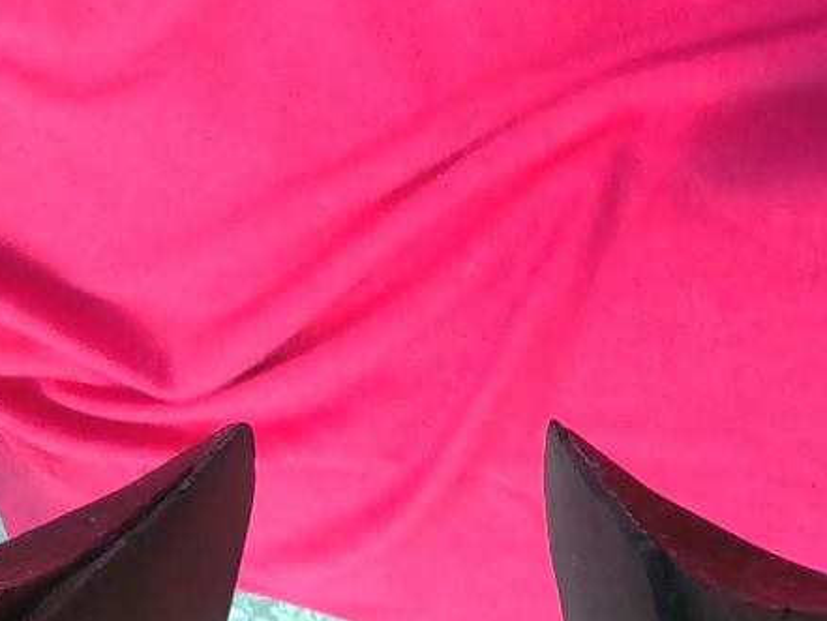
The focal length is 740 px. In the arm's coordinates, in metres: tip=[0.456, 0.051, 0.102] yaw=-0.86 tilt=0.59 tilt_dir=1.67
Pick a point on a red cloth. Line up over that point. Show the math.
Red cloth: at (396, 188)
Going straight down, the gripper lands at: (544, 282)
Gap right in the picture ≈ -0.047 m
Gap up in the picture ≈ 0.021 m
Picture right, in the arm's axes = (cos(yaw), sin(yaw)) = (cos(-0.86), sin(-0.86)) = (0.652, -0.758)
Picture up, in the arm's axes = (-sin(yaw), cos(yaw)) = (0.758, 0.652)
Move = gap right · picture right + gap up · picture up = -0.047 · (0.652, -0.758) + 0.021 · (0.758, 0.652) = (-0.015, 0.049) m
Target = tip + move = (0.456, 0.051) + (-0.015, 0.049) = (0.441, 0.100) m
Length of the move = √((-0.015)² + 0.049²) = 0.051 m
Lined up already (within 0.02 m)? 0.051 ≥ 0.02, so no
